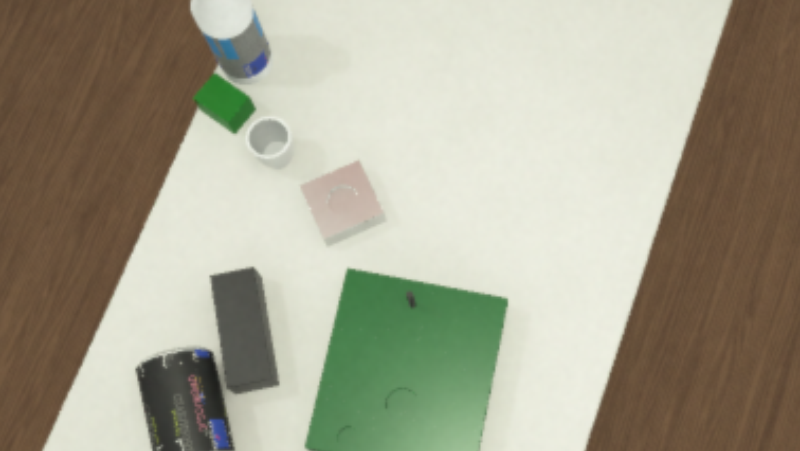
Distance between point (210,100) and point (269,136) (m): 0.07
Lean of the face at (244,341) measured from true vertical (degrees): 90
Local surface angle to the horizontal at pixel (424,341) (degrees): 0
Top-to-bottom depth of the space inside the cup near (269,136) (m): 0.04
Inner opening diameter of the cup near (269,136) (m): 0.04
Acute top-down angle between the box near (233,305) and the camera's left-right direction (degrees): 79
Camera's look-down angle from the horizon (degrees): 70
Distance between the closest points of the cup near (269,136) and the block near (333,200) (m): 0.03
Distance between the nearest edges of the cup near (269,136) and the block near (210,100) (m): 0.03
